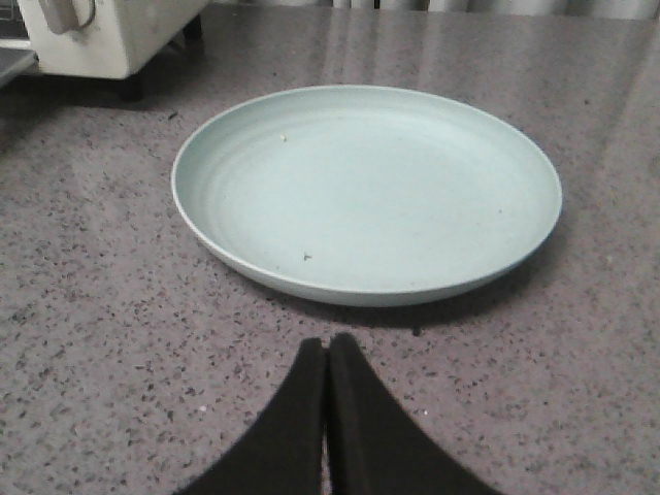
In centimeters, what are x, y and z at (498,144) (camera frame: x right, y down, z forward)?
(10.3, -5.5, 30.7)

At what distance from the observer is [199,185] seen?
275 millimetres

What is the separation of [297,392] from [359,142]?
26.2 cm

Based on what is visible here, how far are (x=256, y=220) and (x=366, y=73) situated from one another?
8.98 inches

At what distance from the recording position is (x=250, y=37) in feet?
1.650

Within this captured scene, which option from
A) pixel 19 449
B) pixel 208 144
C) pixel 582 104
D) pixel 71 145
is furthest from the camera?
pixel 582 104

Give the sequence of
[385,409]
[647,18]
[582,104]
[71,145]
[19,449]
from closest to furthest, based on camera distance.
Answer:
[385,409] → [19,449] → [71,145] → [582,104] → [647,18]

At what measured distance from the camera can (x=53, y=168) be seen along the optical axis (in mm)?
305

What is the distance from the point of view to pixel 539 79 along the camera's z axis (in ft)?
1.443

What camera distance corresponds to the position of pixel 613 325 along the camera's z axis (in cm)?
22.2

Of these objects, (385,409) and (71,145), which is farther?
(71,145)

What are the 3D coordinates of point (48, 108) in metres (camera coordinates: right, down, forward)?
(-0.197, -0.090, 0.362)

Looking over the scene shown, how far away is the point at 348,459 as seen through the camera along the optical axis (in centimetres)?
6.9

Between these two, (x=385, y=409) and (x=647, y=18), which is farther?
(x=647, y=18)

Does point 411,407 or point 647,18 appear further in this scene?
point 647,18

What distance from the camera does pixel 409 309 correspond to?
22.4 cm

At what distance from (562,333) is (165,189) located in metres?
0.218

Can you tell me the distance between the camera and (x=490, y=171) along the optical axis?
11.91 inches

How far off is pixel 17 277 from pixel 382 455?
222 millimetres

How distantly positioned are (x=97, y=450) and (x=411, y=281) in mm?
141

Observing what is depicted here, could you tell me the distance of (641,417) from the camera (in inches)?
7.39

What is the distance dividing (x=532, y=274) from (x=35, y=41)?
13.17 inches

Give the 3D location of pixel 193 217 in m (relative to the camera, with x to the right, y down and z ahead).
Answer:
(-0.065, -0.009, 0.247)
